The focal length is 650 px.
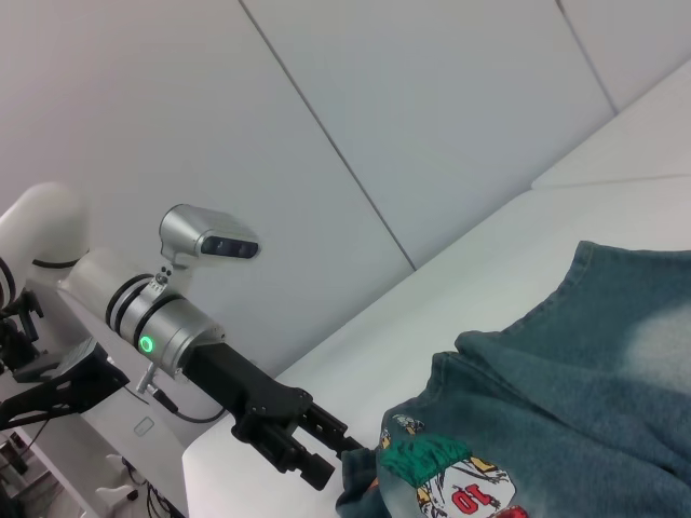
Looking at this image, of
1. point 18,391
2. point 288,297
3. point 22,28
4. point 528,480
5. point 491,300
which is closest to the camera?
point 528,480

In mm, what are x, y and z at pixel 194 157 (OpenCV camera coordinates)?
(-197, -131, 827)

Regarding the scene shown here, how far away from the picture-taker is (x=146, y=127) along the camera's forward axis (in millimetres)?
805

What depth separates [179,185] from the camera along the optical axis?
2.704 ft

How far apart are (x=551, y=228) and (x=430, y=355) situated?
22.6cm

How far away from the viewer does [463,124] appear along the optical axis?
93.2 cm

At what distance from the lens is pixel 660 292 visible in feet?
1.57

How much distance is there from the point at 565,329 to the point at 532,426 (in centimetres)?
12.8

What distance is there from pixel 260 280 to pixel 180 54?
11.78 inches

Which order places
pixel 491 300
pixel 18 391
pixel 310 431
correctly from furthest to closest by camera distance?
pixel 18 391
pixel 491 300
pixel 310 431

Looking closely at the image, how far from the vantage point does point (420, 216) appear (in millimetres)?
930

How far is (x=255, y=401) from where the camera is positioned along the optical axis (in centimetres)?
50.2

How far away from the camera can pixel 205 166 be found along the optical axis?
83.2 centimetres

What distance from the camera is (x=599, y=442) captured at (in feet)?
1.18

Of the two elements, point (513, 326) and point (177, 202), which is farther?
point (177, 202)

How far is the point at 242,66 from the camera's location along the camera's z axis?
834 mm

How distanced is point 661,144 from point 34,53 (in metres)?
0.74

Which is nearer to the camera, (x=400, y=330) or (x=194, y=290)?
(x=400, y=330)

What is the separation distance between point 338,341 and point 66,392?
95.9 cm

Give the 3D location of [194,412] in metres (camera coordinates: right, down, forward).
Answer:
(-0.203, 0.198, 0.857)

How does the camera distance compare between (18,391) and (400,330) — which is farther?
(18,391)

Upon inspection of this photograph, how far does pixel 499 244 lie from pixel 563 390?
0.41 meters

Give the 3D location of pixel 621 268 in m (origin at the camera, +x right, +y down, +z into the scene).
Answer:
(0.214, 0.006, 0.521)
